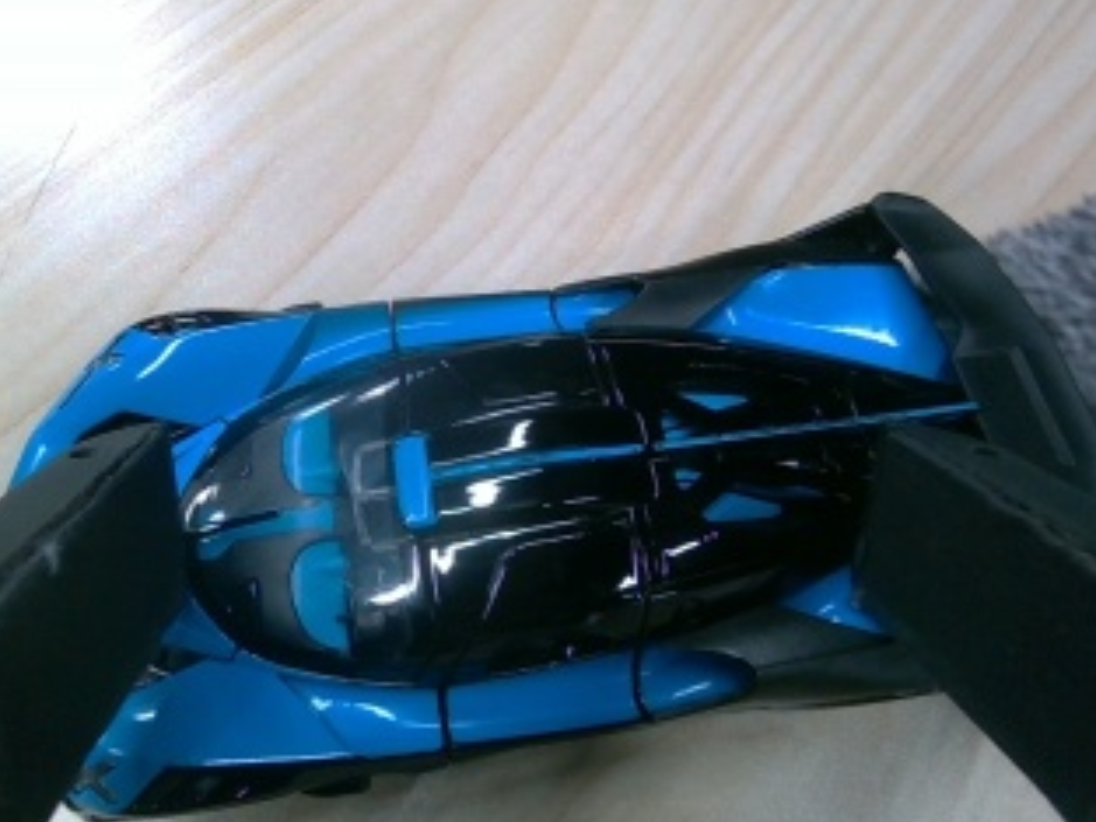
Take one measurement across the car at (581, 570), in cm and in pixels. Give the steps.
Actual size ≈ 6.1 cm
Edge pixels: (536, 293), (607, 724)
Size in pixels = √((607 - 536)² + (724 - 293)²) = 437 px
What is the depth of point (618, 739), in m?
0.112
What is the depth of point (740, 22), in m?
0.174
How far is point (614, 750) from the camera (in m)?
0.112
